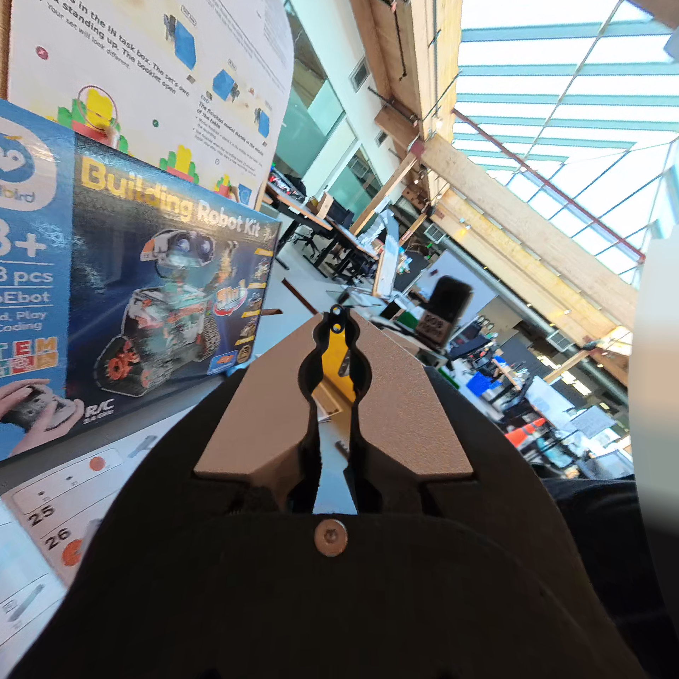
Please determine how far apart the point at (x=49, y=430) and the point at (x=61, y=567) are.
(A) 3.7 in (B) 7.4 in
(A)
Compute the norm of the vector from the point at (x=550, y=52) to the point at (x=52, y=477).
(A) 626.6 in (B) 406.2 in (C) 170.7 in (D) 263.3 in
(D)
which is nearer, the point at (x=538, y=93) or the point at (x=31, y=101)
(A) the point at (x=31, y=101) (B) the point at (x=538, y=93)
(A)
Guess how far the point at (x=61, y=567) is from the lens.
(A) 7.6 in (B) 3.5 in
(A)
whether the point at (x=550, y=52) is farther from the viewer than the point at (x=52, y=477)
(A) No (B) Yes
(B)
The point at (x=356, y=357) — depth?
(A) 7.5 in (B) 4.0 in (C) 13.9 in
(B)
